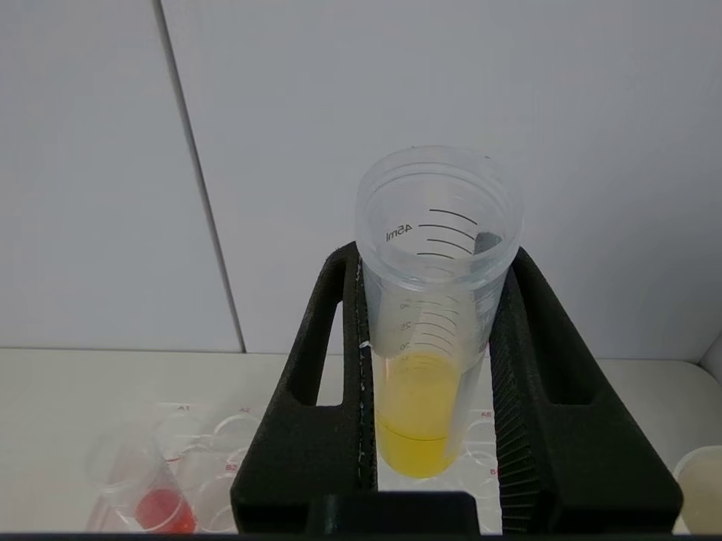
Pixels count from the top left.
Q1. How far does the camera sit from the spot at (338, 156)? Tell me briefly.
A1. Depth: 29.8 cm.

Q2. please estimate depth for the spot at (604, 86)
Tell me briefly.
A2. 26.4 cm.

Q3. Estimate the true distance between the spot at (446, 140) and the spot at (604, 86). Answer in a sentence.
A3. The distance is about 9.1 cm.

Q4. distance from the spot at (166, 319) to the spot at (338, 156)? Tell me briefly.
A4. Straight line: 20.7 cm.

Q5. Depth of the spot at (207, 515) from the viewer? Tell me briefly.
A5. 28.2 cm from the camera.

Q6. How much farther away does the spot at (125, 389) sit than the spot at (446, 140)? Tell me briefly.
A6. Roughly 11.0 cm farther from the camera.

Q7. Which one is closer to the lens, the spot at (166, 319) or the spot at (134, 173), in this image? Answer in a sentence.
A7. The spot at (134, 173) is nearer the lens.

Q8. distance from the spot at (125, 389) to the spot at (207, 515)? Answer in a sentence.
A8. My estimate is 15.9 cm.

